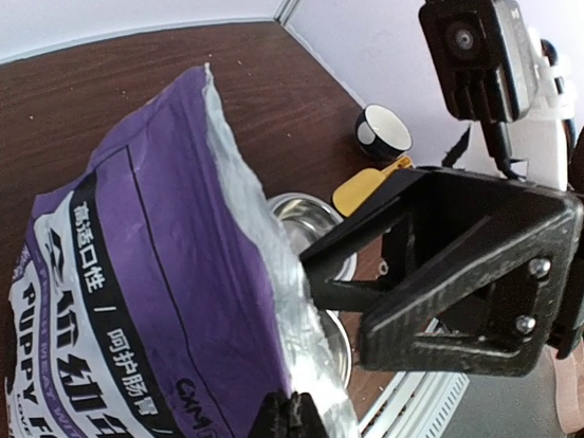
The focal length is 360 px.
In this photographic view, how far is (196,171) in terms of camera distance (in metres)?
0.11

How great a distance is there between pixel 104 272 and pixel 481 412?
0.61m

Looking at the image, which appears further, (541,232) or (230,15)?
(230,15)

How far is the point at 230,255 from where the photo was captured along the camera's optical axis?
0.341 ft

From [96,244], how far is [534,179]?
184mm

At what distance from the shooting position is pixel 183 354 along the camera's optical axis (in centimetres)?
11.8

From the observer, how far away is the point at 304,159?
22.41 inches

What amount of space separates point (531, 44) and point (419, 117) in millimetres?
675

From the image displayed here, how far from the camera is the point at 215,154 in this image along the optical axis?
0.11 metres

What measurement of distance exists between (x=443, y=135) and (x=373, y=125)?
0.671ft

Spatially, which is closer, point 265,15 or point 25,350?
point 25,350

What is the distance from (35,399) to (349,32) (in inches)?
33.49

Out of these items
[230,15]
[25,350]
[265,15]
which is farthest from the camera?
[265,15]

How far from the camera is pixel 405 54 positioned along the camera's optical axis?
0.69 metres

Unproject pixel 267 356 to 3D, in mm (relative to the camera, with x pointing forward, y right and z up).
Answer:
(95, -7, -38)

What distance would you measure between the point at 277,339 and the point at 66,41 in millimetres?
618

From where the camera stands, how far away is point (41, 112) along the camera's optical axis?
0.38 meters

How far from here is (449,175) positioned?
0.446 feet

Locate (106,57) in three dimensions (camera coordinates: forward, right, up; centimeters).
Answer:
(48.2, -29.9, 26.3)

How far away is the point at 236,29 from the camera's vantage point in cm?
68.5

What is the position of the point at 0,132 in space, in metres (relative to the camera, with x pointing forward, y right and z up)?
(0.342, -0.373, 0.113)

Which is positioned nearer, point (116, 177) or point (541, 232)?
point (541, 232)

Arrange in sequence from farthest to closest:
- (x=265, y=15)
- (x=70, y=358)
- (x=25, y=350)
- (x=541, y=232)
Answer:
(x=265, y=15) > (x=25, y=350) > (x=70, y=358) > (x=541, y=232)
